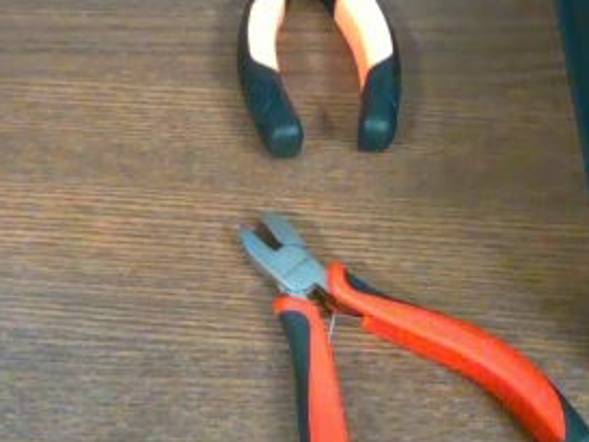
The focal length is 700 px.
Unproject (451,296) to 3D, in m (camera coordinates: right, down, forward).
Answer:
(0.046, 0.023, 0.211)

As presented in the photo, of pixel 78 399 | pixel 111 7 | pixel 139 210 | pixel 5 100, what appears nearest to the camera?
pixel 78 399

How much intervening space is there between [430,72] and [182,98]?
89 millimetres

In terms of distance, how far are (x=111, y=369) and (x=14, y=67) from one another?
123 millimetres

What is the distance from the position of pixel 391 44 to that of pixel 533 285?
0.092m

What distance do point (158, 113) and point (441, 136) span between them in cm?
9.7

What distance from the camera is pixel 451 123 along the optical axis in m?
0.244

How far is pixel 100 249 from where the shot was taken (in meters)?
0.214

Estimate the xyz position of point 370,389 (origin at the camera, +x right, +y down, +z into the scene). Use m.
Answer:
(0.021, 0.047, 0.195)

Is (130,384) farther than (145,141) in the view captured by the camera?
No

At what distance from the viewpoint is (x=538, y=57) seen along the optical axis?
261mm

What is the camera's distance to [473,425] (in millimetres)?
191

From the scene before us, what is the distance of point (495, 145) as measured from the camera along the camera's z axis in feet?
0.785

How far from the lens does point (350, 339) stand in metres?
0.202

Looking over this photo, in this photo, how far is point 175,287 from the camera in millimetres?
208

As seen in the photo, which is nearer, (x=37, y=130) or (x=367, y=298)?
(x=367, y=298)

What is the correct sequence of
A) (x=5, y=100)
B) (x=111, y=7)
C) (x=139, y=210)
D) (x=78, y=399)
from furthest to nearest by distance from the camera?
(x=111, y=7), (x=5, y=100), (x=139, y=210), (x=78, y=399)

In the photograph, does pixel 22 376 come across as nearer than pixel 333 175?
Yes

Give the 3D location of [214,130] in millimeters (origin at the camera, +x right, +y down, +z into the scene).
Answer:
(-27, -31, 238)

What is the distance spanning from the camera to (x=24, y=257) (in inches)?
8.31

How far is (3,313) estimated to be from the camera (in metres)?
0.202

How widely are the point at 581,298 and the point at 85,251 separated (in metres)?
0.150

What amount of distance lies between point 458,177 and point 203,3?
11.8cm
